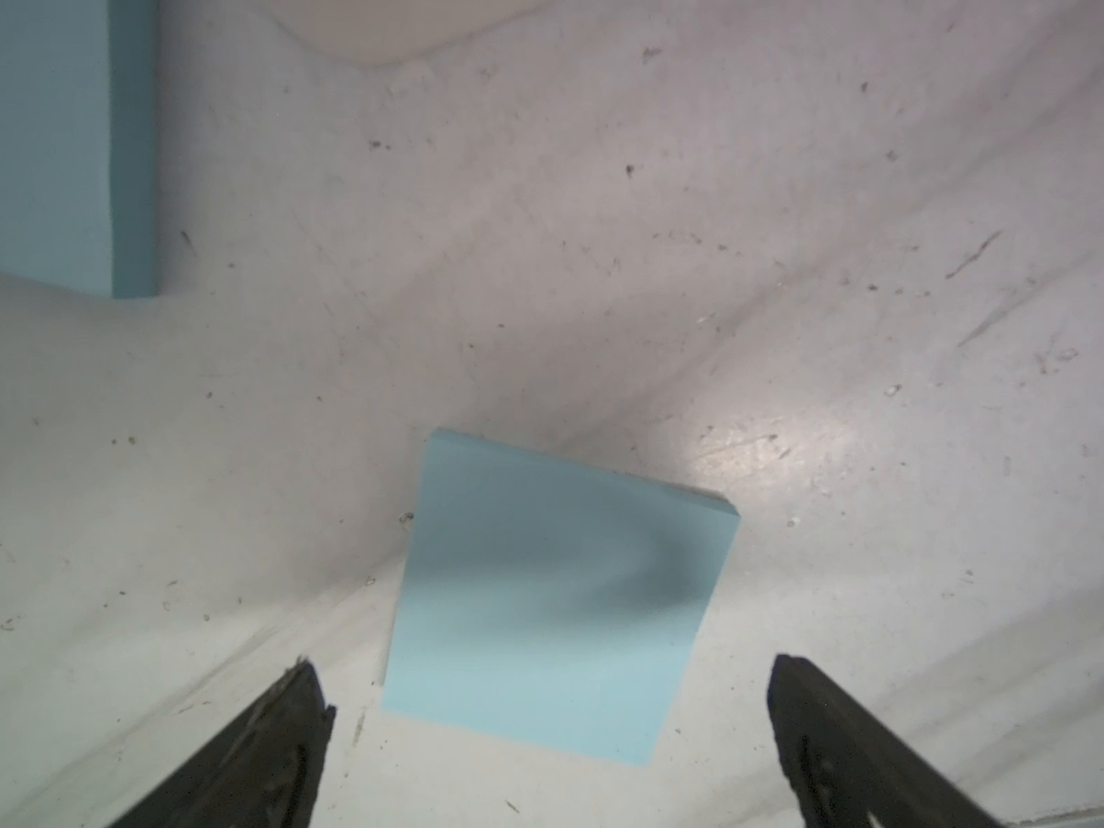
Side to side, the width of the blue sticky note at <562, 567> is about 77 millimetres.
